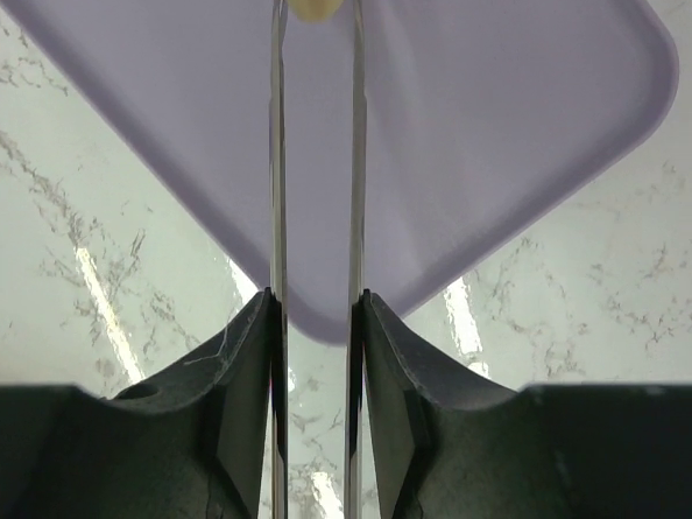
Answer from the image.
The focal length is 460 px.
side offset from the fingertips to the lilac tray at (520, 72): 10 centimeters right.
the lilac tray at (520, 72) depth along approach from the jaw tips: 12 centimeters.
